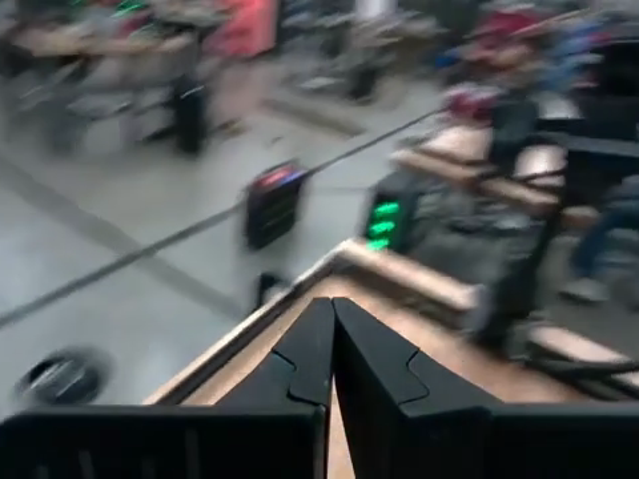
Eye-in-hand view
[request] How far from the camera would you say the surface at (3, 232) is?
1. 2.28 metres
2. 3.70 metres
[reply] 1
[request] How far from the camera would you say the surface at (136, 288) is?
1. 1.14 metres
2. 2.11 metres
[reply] 2
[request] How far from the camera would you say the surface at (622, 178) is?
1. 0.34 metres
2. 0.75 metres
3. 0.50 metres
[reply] 1
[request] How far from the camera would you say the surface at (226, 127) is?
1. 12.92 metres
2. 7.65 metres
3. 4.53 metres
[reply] 3
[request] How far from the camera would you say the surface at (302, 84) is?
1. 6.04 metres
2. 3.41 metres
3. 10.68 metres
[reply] 1
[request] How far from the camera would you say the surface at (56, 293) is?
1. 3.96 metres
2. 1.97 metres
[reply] 2
